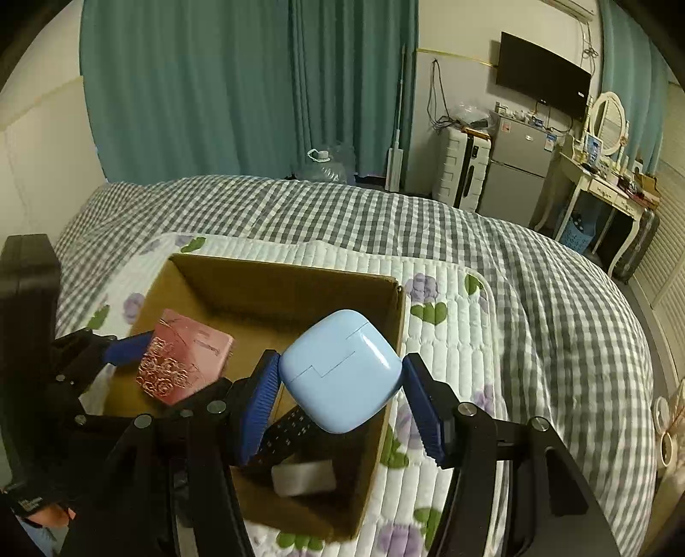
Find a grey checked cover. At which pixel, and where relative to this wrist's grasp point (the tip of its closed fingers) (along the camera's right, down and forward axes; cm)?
[535, 279], offset (26.8, -4.9, 16.6)

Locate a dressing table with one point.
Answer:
[608,189]

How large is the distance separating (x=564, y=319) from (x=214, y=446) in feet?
1.112

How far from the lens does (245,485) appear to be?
0.592 ft

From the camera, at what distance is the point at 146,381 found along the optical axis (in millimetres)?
143

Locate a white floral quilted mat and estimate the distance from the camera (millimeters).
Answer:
[445, 343], 268 millimeters

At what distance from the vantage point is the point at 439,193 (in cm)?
151.8

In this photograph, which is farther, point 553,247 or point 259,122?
point 259,122

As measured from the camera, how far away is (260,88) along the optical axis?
50.13 inches

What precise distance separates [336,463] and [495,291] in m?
0.271

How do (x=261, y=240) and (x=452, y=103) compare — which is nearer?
(x=261, y=240)

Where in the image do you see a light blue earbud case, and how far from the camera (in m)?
[341,371], 0.105 m

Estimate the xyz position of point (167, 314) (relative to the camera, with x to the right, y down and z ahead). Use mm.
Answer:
(-131, 20, 167)

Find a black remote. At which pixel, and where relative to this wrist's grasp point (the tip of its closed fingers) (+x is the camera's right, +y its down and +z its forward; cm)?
[285, 437], offset (-5.3, 9.9, 7.9)

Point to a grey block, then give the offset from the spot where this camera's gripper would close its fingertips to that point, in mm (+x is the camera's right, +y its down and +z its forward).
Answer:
[304,476], offset (-31, 112, 39)

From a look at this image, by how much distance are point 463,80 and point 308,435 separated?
6.741 ft

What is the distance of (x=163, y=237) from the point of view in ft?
1.251

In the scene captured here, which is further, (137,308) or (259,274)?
(137,308)

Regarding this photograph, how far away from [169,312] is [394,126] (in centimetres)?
205.8

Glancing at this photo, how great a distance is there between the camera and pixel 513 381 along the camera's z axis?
225 millimetres

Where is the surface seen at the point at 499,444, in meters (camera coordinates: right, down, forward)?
(0.048, 0.048, 0.060)

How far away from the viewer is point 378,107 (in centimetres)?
165.1

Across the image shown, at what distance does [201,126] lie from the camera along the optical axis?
38.59 inches
